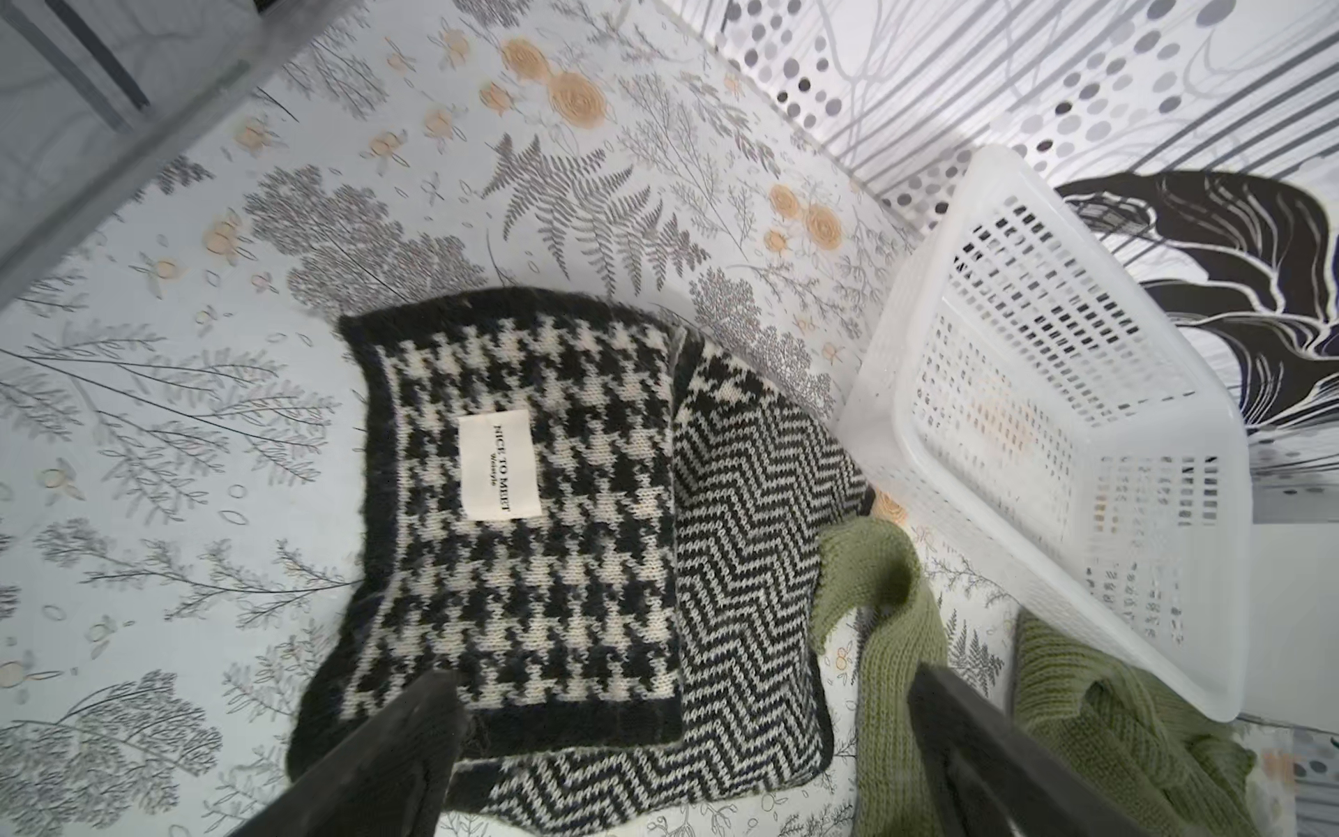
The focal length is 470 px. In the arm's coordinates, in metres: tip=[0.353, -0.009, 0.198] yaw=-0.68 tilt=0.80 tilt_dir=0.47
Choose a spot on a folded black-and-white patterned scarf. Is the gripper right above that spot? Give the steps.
Folded black-and-white patterned scarf: at (579, 579)
Going straight down, the gripper lands at: (563, 611)
Offset right in the image ≈ 0.006 m
Offset up in the image ≈ 0.013 m
Image right, in the arm's axes = (cos(yaw), sin(yaw)) = (cos(-0.68), sin(-0.68)) = (0.778, -0.629)
Image up, in the arm's axes = (-sin(yaw), cos(yaw)) = (0.629, 0.778)
Move = offset right × image right + offset up × image up = 0.006 × (0.778, -0.629) + 0.013 × (0.629, 0.778) = (0.013, 0.006) m
Target = tip + move = (0.353, -0.009) + (0.013, 0.006) = (0.366, -0.003) m
Length of the move = √(0.013² + 0.006²) = 0.014 m
Lined up (within 0.02 m)? 0.014 < 0.02, so yes
